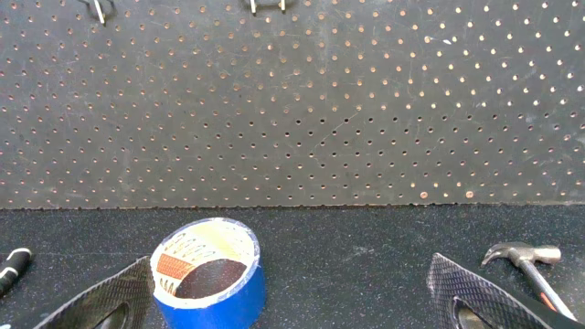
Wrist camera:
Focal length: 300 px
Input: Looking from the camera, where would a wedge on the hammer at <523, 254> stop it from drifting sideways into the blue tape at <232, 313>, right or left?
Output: Left.
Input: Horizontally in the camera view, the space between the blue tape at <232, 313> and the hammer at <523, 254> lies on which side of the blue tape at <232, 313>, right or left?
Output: Right.
